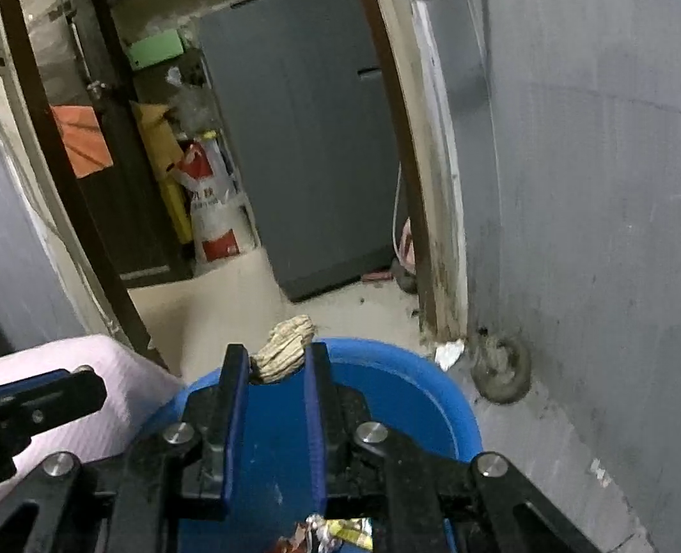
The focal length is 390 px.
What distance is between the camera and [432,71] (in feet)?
1.949

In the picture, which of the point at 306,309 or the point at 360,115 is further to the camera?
the point at 306,309

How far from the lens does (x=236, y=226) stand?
61.49 inches

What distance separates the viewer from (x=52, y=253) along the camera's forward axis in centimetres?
57.5

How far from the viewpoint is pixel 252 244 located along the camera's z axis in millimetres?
1611

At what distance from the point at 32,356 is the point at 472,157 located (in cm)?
72.0

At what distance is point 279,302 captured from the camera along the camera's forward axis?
4.010ft

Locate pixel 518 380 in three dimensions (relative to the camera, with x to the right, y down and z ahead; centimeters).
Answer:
(37.6, 21.3, 73.8)

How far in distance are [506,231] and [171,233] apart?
1.228 m

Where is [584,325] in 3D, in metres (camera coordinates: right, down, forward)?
(0.405, 0.083, 0.551)

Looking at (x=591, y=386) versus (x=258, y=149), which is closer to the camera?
(x=591, y=386)

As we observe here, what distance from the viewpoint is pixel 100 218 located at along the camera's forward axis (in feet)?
4.335

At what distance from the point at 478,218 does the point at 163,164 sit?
1.214m

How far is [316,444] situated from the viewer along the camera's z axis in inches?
3.16

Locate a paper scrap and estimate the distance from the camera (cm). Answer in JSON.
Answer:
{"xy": [447, 353], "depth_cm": 86.3}

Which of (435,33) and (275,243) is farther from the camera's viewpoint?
(275,243)

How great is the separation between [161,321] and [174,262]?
294mm

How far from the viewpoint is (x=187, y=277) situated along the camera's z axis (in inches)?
59.14
